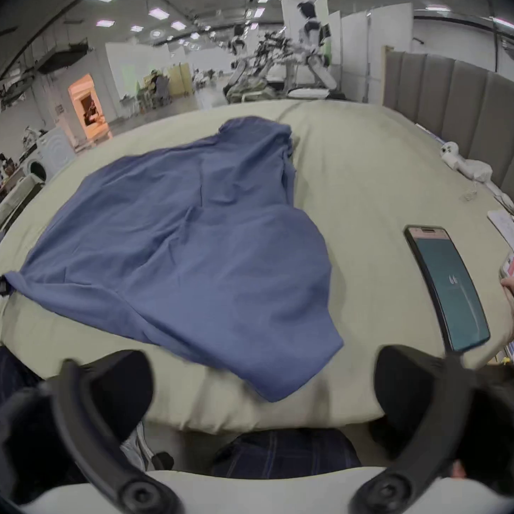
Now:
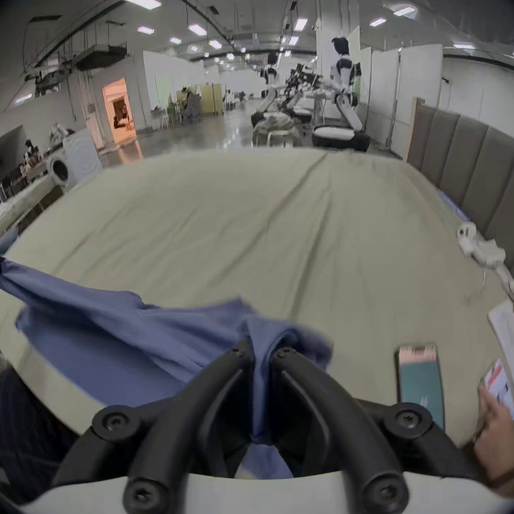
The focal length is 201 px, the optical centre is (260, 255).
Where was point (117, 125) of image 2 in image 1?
[87, 121]
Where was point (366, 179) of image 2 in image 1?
[343, 115]
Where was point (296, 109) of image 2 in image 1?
[268, 78]
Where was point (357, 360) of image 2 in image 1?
[365, 239]
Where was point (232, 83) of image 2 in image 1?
[200, 62]
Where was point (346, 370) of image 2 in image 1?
[356, 248]
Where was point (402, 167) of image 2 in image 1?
[378, 108]
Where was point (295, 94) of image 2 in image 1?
[266, 62]
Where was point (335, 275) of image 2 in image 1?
[323, 173]
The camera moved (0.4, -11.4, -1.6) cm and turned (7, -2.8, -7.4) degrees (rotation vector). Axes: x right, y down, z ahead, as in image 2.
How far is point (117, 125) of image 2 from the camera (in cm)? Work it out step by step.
Same point in image 1: (87, 121)
Lens distortion: too large to triangulate
Estimated depth ≈ 531.3 cm
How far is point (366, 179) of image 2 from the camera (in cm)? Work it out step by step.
Same point in image 1: (343, 115)
Lens distortion: too large to triangulate
Estimated depth ≈ 61.1 cm
